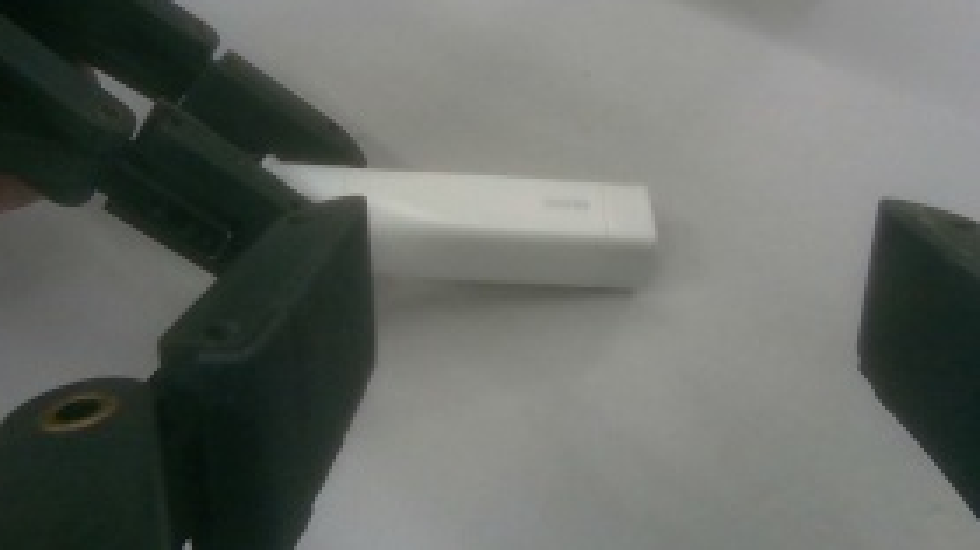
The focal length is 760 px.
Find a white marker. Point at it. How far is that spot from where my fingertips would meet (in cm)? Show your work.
Where the fingertips would meet: pixel (608, 237), depth ≈ 11.2 cm
White marker: pixel (484, 229), depth ≈ 17.4 cm
Ahead = object depth - fingertip depth = 17.4 - 11.2 = 6.2 cm
Right of the fingertips ≈ -2.3 cm
Down from the fingertips ≈ 0.2 cm
Total distance = √(ahead² + right² + down²) = √(6.2² + (-2.3)² + 0.2²) = 6.6 cm
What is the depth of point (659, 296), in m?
0.187
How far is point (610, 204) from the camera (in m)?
0.183
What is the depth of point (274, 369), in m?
0.069
